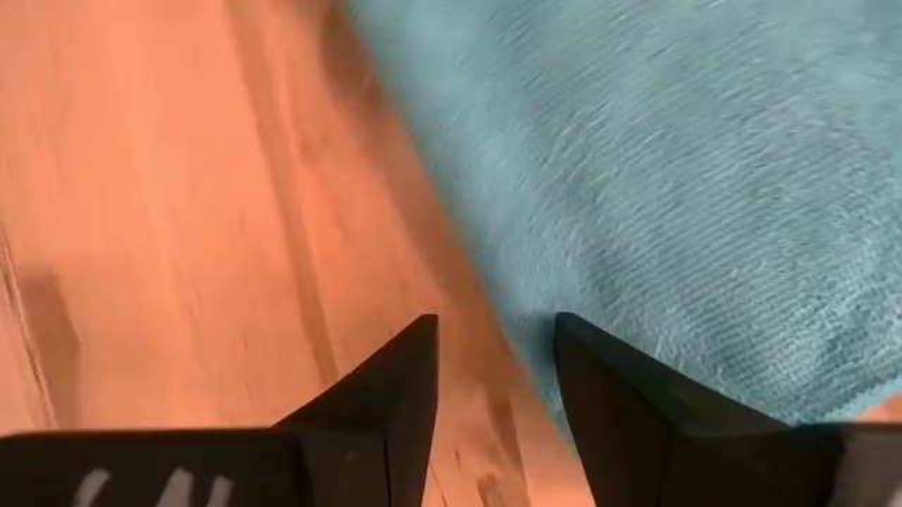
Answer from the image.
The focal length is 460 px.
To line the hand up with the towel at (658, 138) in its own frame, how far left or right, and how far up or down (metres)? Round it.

Move the gripper 0.03 metres to the right and 0.04 metres up.

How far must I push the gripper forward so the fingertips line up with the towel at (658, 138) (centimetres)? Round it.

1 centimetre.

